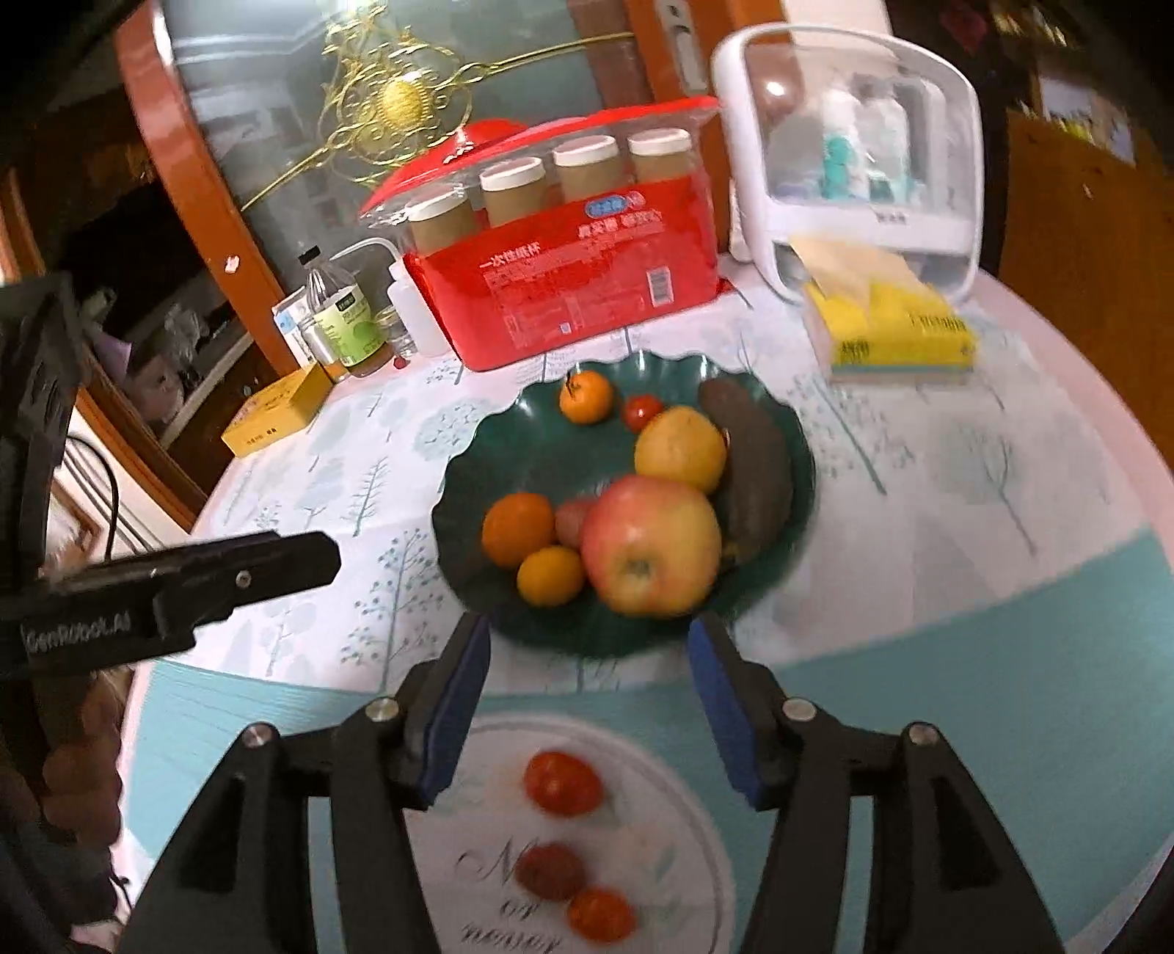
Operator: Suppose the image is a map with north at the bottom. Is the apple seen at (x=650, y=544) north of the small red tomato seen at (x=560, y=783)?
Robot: no
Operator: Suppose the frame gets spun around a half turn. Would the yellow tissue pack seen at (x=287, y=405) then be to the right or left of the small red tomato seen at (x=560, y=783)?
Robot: right
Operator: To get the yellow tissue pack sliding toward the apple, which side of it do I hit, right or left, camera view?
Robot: left
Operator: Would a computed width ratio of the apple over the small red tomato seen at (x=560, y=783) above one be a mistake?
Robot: no
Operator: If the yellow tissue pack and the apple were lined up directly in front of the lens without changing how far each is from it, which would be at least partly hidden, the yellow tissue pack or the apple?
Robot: the yellow tissue pack
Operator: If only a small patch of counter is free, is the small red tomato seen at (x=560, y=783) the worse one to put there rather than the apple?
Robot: no
